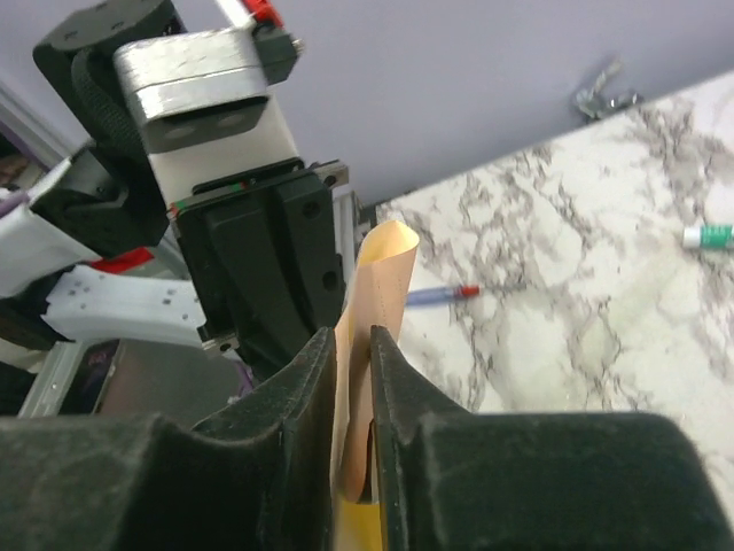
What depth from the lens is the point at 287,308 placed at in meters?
0.189

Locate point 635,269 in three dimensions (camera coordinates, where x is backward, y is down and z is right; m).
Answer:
(-0.415, -0.009, 0.247)

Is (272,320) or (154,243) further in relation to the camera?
(154,243)

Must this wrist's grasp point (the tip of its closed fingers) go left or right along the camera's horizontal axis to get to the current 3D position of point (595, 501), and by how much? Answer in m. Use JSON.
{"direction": "right", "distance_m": 0.021}

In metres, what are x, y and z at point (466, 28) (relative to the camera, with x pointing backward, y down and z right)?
(-0.506, -0.284, 0.109)

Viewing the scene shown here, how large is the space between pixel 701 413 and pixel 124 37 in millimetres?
424

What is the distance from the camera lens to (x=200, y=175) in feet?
0.589

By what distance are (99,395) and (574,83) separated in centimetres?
75.6

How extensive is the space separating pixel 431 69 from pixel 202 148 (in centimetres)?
44.1

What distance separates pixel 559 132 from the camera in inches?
24.00

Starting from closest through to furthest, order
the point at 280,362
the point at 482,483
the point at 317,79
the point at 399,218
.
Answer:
the point at 482,483 < the point at 280,362 < the point at 317,79 < the point at 399,218

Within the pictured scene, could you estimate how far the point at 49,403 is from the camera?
670 mm

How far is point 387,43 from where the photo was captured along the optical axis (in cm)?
51.5

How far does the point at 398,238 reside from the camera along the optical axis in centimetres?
15.2

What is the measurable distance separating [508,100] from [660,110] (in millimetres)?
173

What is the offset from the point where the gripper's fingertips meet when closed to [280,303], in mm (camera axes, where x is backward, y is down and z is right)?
(-39, -9, -32)

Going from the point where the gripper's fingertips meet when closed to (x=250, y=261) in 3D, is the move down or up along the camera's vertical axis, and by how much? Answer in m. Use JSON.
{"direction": "up", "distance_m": 0.026}

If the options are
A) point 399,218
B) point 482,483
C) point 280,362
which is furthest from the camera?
point 399,218

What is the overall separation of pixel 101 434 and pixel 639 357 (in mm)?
416

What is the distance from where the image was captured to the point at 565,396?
0.374 meters

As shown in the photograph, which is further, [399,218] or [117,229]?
[399,218]

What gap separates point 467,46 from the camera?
522 millimetres

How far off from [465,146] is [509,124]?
0.064 meters

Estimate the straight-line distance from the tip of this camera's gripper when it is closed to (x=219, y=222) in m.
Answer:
0.067

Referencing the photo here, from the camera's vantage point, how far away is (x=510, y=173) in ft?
1.834

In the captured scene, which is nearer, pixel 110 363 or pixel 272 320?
pixel 272 320

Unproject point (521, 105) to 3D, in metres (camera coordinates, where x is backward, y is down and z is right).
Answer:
(-0.579, -0.225, 0.195)
